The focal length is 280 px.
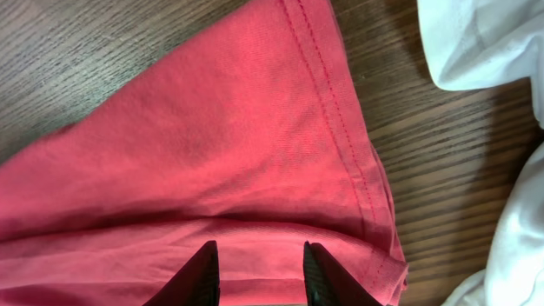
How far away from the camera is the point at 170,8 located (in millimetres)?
129

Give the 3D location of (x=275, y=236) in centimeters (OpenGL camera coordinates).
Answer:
(0.2, -4.9, -16.5)

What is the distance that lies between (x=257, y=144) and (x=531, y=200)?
0.125 metres

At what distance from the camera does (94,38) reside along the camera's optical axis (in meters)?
0.140

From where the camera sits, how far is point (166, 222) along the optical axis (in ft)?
0.591

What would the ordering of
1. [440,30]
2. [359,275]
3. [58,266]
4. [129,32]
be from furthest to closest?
[58,266] → [359,275] → [129,32] → [440,30]

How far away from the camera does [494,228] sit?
5.93 inches

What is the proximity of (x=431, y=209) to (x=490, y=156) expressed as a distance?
3.8 centimetres

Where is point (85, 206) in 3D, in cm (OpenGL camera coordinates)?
(-12.7, -3.6, -18.8)

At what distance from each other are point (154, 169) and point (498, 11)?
0.176m

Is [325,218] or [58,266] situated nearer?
[325,218]

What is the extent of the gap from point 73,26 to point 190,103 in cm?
7.1

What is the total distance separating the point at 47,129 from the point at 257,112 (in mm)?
135

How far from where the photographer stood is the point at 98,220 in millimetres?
192

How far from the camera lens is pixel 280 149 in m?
0.145

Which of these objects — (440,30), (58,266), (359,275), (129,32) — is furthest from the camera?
(58,266)

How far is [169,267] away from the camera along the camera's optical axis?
195mm

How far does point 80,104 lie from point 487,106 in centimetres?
20.8

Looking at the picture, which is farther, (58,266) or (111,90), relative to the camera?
(58,266)

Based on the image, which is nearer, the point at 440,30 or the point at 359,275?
the point at 440,30

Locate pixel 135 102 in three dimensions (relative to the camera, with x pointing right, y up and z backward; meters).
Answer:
(-0.072, 0.027, -0.146)

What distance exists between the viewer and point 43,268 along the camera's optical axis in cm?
21.0

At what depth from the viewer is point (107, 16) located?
135 millimetres
